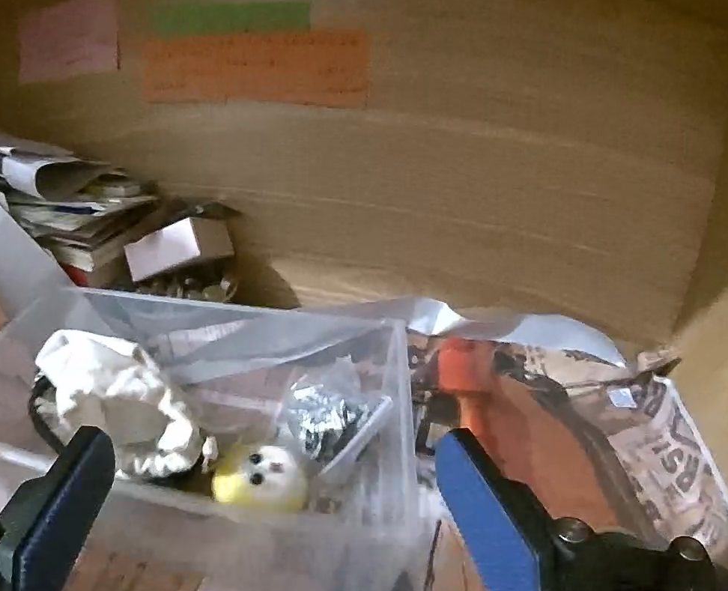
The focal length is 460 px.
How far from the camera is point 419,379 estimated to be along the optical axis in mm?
381

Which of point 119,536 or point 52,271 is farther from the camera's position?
point 52,271

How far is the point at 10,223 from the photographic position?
296mm

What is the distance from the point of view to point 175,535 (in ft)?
0.563

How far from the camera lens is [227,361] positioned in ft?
1.148

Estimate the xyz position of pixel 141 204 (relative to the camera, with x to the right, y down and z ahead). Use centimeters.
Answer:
(-19.3, -8.3, 36.9)

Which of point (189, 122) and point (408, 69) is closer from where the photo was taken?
point (408, 69)

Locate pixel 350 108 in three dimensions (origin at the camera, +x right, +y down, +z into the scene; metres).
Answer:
(-0.007, -0.152, 0.356)

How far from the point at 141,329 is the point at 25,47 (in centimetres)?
36.5

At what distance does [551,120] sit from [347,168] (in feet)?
0.578

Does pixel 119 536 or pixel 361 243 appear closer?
pixel 119 536

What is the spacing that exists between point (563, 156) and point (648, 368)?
0.672 feet

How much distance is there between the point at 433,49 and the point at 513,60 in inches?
2.49

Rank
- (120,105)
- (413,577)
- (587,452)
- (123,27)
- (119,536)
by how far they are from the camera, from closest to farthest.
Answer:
1. (119,536)
2. (413,577)
3. (587,452)
4. (123,27)
5. (120,105)

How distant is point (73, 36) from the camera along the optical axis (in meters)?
0.349

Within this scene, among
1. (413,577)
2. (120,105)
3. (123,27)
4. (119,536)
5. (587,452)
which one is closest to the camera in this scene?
(119,536)

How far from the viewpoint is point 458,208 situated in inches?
14.84

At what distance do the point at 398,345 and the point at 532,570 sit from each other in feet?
0.695

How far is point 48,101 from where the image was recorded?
38.5cm

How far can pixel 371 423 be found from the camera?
233 millimetres

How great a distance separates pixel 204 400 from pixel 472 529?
268 millimetres

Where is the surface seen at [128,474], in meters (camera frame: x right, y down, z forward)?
(-0.126, 0.099, 0.215)

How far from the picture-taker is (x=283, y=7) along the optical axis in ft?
1.057
